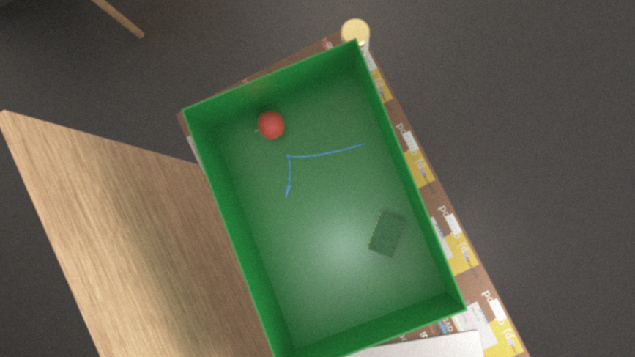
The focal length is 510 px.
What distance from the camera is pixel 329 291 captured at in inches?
49.45

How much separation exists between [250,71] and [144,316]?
1223 mm

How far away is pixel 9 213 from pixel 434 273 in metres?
1.746

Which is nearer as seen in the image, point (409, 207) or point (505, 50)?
point (409, 207)

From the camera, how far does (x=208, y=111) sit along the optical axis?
115.8 centimetres

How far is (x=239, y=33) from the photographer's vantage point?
6.710ft

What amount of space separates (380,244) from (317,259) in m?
0.161

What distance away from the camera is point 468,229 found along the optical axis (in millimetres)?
1932

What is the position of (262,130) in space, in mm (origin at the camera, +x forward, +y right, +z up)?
(1234, -133, 115)

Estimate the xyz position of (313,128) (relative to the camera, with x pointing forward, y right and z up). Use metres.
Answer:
(1.283, -0.011, 0.125)

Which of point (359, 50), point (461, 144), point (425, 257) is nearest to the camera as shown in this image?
point (359, 50)

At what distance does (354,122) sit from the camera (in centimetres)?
127.6

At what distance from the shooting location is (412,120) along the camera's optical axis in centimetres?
197.2

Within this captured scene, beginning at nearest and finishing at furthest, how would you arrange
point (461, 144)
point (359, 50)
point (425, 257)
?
point (359, 50) → point (425, 257) → point (461, 144)

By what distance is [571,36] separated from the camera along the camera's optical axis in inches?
76.59

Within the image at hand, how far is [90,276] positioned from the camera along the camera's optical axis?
91.7 centimetres

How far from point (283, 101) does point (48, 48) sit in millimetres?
1347

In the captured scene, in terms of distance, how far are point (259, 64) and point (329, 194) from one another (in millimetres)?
943

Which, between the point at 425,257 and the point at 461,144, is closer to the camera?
the point at 425,257

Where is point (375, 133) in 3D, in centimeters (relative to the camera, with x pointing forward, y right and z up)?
(127.0, 14.4, 11.1)

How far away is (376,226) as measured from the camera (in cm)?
122.6

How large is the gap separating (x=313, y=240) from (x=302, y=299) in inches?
5.83
